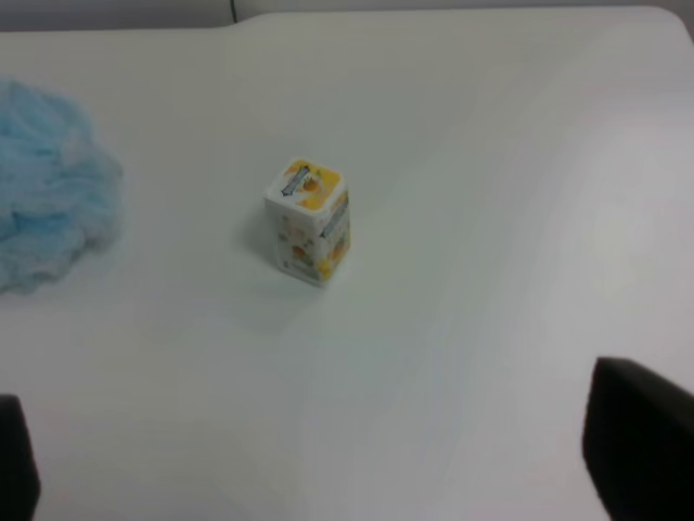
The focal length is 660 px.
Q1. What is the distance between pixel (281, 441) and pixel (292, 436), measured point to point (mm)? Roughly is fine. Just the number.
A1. 7

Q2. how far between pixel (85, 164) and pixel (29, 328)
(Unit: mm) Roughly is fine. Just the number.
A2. 111

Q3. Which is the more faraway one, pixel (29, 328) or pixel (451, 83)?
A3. pixel (451, 83)

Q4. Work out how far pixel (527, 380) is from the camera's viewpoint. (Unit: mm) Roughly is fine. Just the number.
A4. 408

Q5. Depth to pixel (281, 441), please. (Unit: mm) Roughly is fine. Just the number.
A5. 386

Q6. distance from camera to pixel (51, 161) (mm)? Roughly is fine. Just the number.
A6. 412

